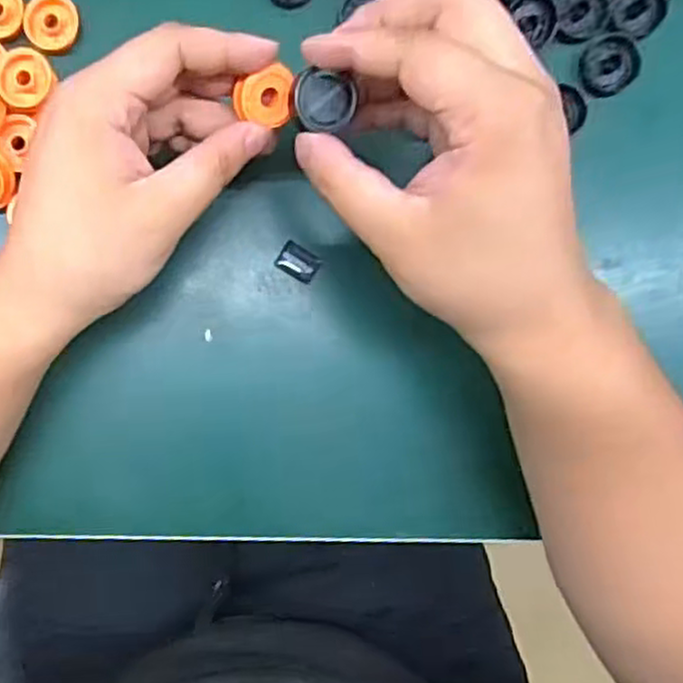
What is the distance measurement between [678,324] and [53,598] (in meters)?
0.427

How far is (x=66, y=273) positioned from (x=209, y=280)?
0.102 m

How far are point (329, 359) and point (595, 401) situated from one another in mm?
128

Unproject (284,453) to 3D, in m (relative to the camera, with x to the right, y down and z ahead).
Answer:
(-0.032, 0.060, 0.379)

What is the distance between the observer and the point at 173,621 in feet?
1.642

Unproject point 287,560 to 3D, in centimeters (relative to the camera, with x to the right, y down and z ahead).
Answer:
(-4.1, 16.0, 51.5)

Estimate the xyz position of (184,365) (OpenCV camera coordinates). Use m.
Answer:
(-0.081, 0.013, 0.364)

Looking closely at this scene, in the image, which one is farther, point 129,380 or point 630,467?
point 129,380

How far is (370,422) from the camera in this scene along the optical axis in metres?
0.384

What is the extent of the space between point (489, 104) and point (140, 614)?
16.24 inches

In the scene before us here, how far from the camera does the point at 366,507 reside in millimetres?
384

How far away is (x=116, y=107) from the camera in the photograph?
264 millimetres

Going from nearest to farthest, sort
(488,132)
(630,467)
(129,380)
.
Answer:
(488,132)
(630,467)
(129,380)

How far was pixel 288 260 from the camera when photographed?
374 mm

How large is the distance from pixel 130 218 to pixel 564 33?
0.233 metres

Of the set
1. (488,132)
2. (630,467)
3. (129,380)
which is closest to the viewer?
(488,132)

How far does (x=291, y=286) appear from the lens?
374 millimetres

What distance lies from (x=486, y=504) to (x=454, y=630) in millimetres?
161

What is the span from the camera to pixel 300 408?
0.380 m

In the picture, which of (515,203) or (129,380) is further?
(129,380)

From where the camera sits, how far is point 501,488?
0.374 m

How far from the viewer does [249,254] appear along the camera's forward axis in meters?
0.371

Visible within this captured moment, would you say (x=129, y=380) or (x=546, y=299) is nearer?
(x=546, y=299)
